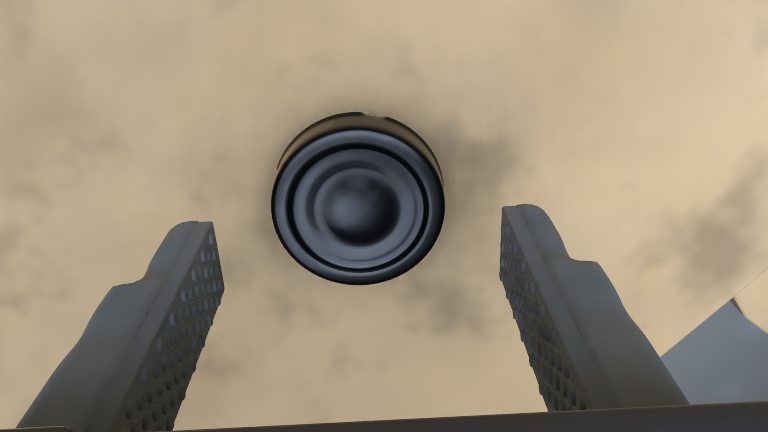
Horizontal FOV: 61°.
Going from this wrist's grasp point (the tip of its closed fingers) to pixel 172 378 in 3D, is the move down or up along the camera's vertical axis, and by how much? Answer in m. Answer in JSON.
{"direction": "down", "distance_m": 0.022}

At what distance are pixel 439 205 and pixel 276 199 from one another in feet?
0.148

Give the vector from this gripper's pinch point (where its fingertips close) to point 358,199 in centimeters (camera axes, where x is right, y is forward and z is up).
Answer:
(-0.1, 1.8, 1.3)

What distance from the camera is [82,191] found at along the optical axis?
0.192 m

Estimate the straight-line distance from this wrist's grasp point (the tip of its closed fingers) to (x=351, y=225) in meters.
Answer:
0.022

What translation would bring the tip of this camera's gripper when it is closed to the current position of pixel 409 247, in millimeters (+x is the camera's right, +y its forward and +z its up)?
(13, 25, -1)

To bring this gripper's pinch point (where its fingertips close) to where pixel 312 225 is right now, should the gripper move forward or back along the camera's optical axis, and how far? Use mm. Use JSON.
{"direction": "forward", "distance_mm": 22}

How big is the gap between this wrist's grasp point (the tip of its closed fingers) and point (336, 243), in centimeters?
2.6

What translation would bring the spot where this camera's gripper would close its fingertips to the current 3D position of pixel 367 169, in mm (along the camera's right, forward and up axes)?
(2, 15, 21)

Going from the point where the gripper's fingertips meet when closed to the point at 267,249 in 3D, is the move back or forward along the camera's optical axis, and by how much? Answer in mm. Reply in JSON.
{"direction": "forward", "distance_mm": 38}

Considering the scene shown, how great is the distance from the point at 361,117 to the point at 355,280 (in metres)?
0.048

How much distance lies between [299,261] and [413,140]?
48mm

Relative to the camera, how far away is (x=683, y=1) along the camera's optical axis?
17.2cm

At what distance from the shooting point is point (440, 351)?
21.9cm

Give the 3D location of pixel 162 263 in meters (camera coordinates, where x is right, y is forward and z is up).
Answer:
(-0.047, 0.140, -0.010)

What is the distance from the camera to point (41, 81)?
17.8 centimetres

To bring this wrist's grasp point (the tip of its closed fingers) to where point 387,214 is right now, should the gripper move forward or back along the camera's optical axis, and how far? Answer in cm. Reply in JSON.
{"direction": "forward", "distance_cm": 2.0}

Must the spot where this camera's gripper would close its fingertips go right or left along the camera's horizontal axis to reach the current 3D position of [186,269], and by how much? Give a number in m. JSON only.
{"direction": "left", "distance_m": 0.036}

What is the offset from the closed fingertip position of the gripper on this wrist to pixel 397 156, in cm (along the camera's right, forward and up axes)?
(1.0, 1.2, 2.4)

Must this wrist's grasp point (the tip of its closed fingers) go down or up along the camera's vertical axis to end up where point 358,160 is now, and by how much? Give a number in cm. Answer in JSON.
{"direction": "up", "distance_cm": 2.3}
